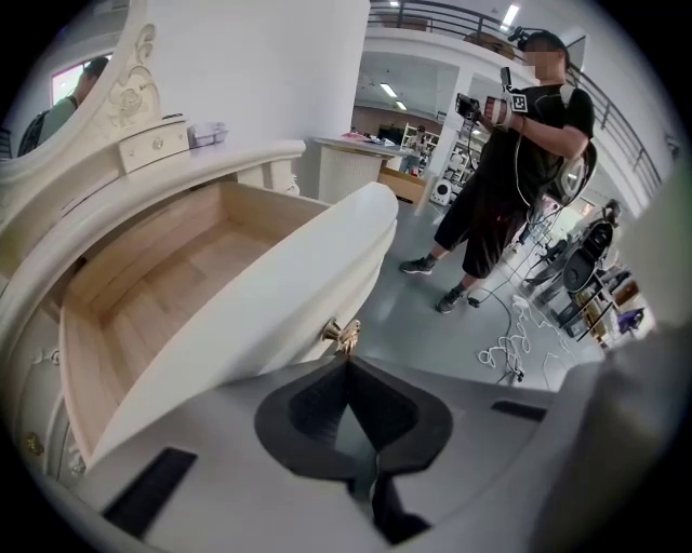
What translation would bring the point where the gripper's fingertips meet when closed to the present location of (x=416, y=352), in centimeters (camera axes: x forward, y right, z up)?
(70.7, 38.7, -36.5)

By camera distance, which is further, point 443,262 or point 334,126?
point 443,262

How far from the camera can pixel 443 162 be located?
2230mm

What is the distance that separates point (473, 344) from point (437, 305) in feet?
1.22

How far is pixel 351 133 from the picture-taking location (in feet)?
2.13

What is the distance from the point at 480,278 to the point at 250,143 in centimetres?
139.8

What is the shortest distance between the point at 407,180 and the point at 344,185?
1.033 ft

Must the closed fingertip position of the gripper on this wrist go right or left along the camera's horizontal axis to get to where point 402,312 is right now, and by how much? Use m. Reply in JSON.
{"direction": "right", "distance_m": 0.349}

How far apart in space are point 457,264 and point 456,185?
2.64m

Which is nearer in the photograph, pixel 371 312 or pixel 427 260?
pixel 371 312

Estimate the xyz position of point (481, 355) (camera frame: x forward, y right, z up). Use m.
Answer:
(0.836, 0.906, -0.523)

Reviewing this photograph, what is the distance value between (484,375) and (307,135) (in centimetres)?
184.4

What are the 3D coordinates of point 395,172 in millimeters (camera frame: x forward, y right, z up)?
(781, 271, 580)

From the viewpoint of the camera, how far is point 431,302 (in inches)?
41.88

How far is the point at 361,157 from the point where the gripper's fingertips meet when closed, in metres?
0.79

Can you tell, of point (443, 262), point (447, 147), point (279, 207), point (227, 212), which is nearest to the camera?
point (279, 207)

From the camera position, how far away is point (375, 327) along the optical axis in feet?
2.88

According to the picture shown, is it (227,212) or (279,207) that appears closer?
(279,207)

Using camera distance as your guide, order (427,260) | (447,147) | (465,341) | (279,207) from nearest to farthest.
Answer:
(279,207), (465,341), (427,260), (447,147)

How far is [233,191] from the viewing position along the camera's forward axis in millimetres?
239

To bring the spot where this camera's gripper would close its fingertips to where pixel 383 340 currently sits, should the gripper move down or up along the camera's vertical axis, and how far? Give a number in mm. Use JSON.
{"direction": "down", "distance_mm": 289}

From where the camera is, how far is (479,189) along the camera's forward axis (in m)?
0.64

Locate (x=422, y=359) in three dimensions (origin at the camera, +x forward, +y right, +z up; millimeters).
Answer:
(796, 422, -451)

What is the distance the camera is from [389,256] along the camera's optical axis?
1317 millimetres

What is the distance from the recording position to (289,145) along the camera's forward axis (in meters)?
0.25

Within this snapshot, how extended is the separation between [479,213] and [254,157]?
0.99 metres

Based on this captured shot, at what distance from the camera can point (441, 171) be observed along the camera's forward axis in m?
2.37
